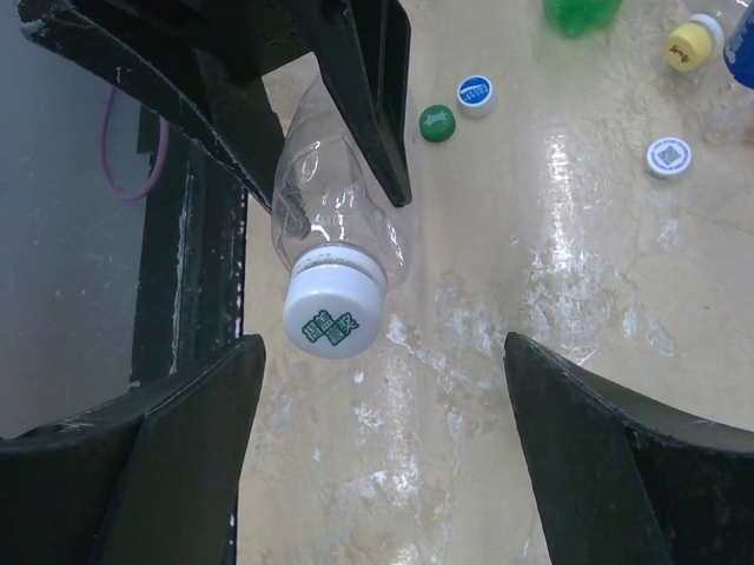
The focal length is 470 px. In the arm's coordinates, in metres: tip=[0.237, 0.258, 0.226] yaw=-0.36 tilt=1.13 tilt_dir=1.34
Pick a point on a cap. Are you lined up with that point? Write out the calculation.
Cap: pixel (335, 311)
Spot straight below the gripper: (381, 345)
Offset right in the picture ≈ -0.008 m
Offset up in the picture ≈ 0.008 m
Picture right, in the arm's axes = (cos(yaw), sin(yaw)) = (cos(-0.36), sin(-0.36)) = (0.936, -0.352)
Picture up, in the arm's axes = (-sin(yaw), cos(yaw)) = (0.352, 0.936)
Move = offset right × picture right + offset up × picture up = -0.008 × (0.936, -0.352) + 0.008 × (0.352, 0.936) = (-0.005, 0.010) m
New position = tip + move = (0.237, 0.258) + (-0.005, 0.010) = (0.232, 0.268) m
Length of the move = √((-0.005)² + 0.010²) = 0.011 m
Lined up (within 0.02 m)? 0.011 < 0.02, so yes
